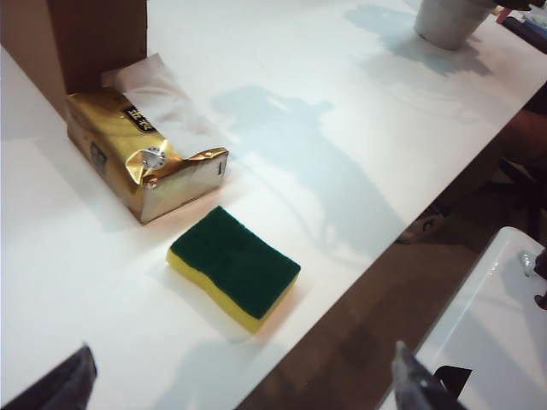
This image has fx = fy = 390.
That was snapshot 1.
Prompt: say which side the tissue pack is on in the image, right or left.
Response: Left.

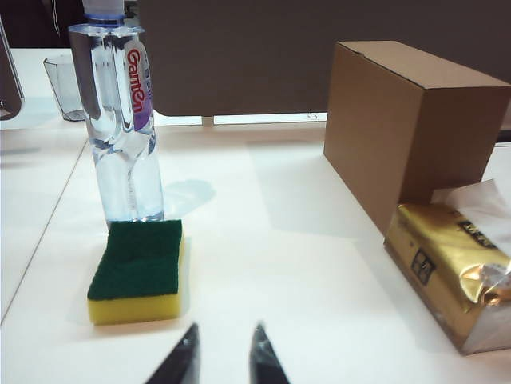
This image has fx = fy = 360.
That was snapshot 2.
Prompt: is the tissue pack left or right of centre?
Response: Right.

